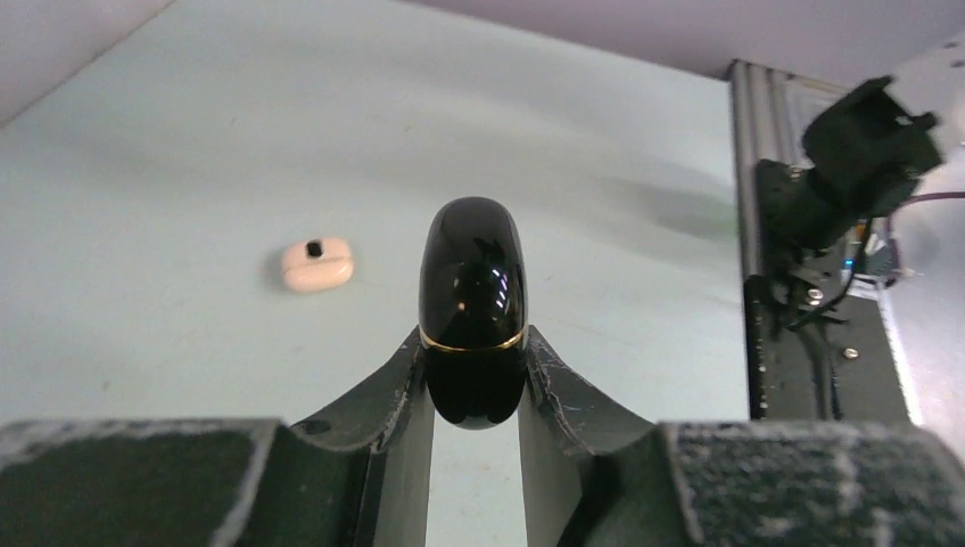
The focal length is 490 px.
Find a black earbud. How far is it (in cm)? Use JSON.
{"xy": [473, 327], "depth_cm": 9.6}
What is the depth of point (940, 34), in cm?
58.7
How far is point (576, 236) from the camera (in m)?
0.46
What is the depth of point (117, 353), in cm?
34.5
